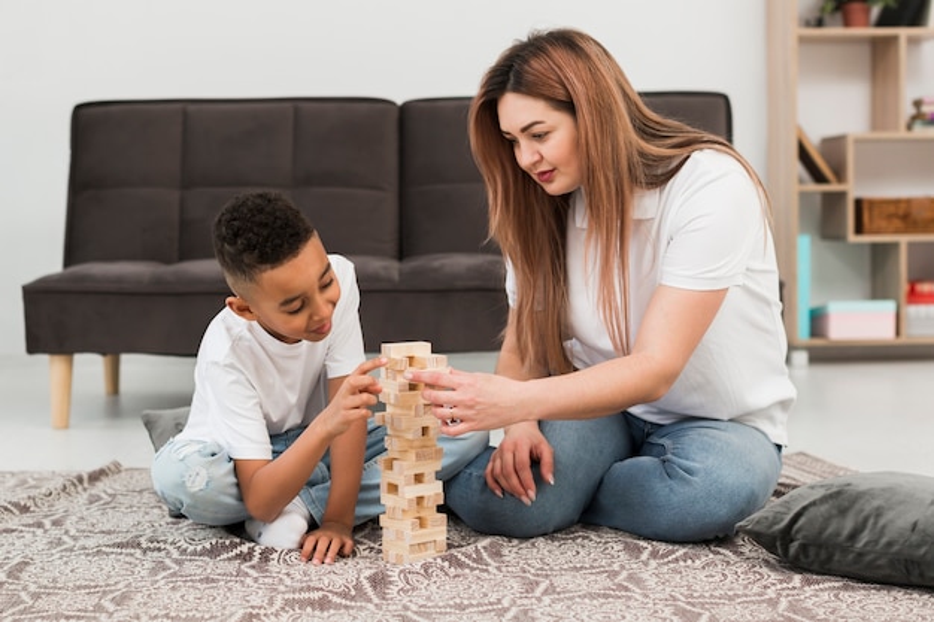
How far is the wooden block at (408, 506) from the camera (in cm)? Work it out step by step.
Endpoints: (384, 505), (442, 504)
Actual size ~ 8.3 cm
Apparent size = sqrt((442 - 384)**2 + (505 - 504)**2) = 58 px
Focal length ~ 1150 px
Depth = focal length * actual size / apparent size = 1150 * 8.3 / 58 = 164.6 cm
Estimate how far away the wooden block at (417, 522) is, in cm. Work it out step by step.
Endpoints: (380, 523), (447, 520)
Actual size ~ 9.6 cm
Apparent size = sqrt((447 - 380)**2 + (523 - 520)**2) = 67 px
Depth = focal length * actual size / apparent size = 1150 * 9.6 / 67 = 164.8 cm
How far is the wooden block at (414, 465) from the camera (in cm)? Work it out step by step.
Endpoints: (390, 466), (441, 467)
Actual size ~ 7.0 cm
Apparent size = sqrt((441 - 390)**2 + (467 - 466)**2) = 51 px
Depth = focal length * actual size / apparent size = 1150 * 7.0 / 51 = 157.8 cm
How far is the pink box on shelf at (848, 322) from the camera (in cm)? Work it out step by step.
Endpoints: (811, 320), (896, 319)
Actual size ~ 32.5 cm
Apparent size = sqrt((896 - 811)**2 + (320 - 319)**2) = 85 px
Depth = focal length * actual size / apparent size = 1150 * 32.5 / 85 = 439.7 cm
